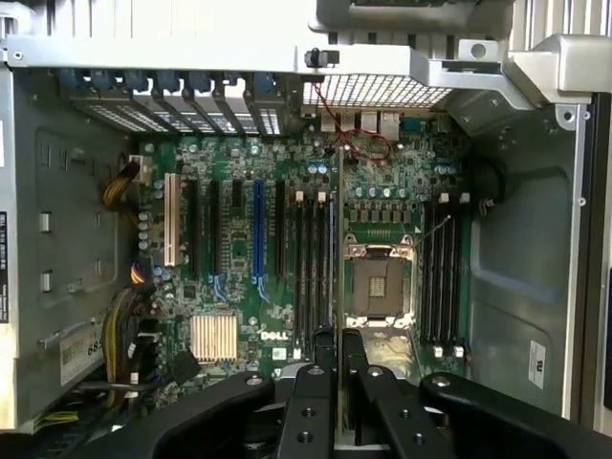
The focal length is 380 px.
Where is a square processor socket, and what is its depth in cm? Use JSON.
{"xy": [377, 277], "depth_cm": 36.6}
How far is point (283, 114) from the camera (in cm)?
28.0
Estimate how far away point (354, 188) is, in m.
0.363
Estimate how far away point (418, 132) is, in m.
0.362
